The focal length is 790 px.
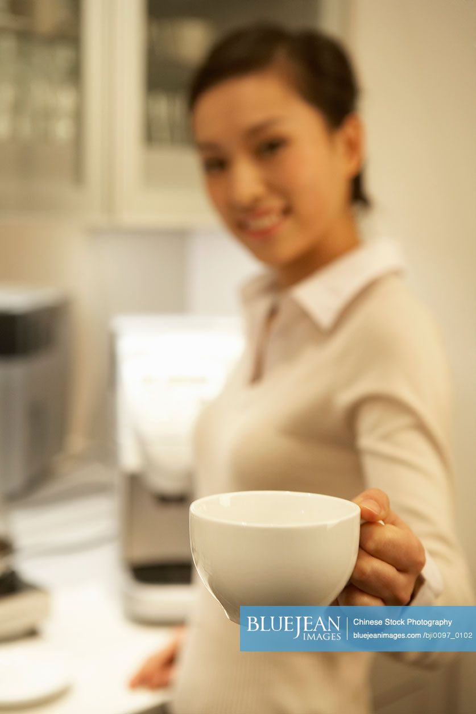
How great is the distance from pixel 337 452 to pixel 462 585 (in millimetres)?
96

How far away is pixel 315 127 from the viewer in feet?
1.64

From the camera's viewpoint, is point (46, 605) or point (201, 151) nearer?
point (201, 151)

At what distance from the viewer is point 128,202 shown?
3.37 ft

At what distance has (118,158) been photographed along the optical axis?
3.32ft

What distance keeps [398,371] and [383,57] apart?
7.1 inches

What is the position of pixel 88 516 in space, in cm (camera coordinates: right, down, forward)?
(-21, 22, 111)

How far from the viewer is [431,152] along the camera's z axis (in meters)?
0.39

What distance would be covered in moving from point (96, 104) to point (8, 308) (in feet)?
0.95

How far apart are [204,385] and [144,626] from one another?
0.24 m

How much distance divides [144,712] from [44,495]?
2.16 feet

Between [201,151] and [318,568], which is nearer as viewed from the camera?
[318,568]

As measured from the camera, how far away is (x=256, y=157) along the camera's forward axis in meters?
0.48

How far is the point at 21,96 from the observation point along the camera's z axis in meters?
1.00

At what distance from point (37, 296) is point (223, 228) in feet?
0.96

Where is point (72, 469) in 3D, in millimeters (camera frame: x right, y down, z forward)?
(-281, 190, 1345)

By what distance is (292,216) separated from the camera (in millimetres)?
490

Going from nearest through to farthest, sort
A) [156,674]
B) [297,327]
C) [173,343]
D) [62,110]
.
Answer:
[297,327] → [156,674] → [173,343] → [62,110]

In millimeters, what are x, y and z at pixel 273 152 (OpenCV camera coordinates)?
(22, -124, 479)

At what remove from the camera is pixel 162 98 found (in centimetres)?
103

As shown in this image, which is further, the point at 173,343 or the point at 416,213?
the point at 173,343

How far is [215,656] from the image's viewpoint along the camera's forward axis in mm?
534

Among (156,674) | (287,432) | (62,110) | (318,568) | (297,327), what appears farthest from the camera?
(62,110)
